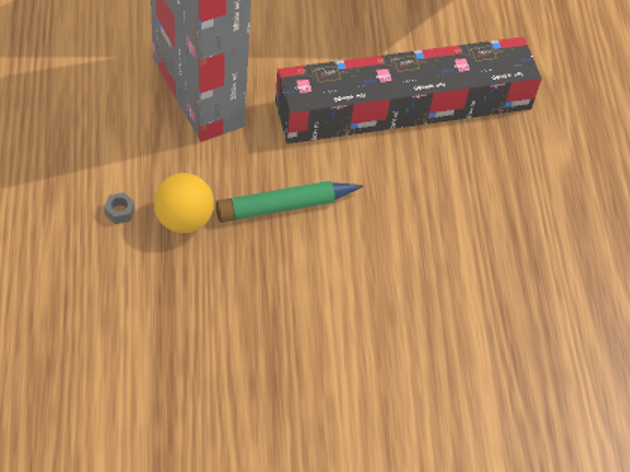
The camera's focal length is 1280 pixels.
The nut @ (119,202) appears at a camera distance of 92 cm.
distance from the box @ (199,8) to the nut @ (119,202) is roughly 16 cm
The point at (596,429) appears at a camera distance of 86 cm.
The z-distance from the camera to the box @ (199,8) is 85 cm.
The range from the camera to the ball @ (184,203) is 89 cm.
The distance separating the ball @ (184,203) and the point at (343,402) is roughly 18 cm.
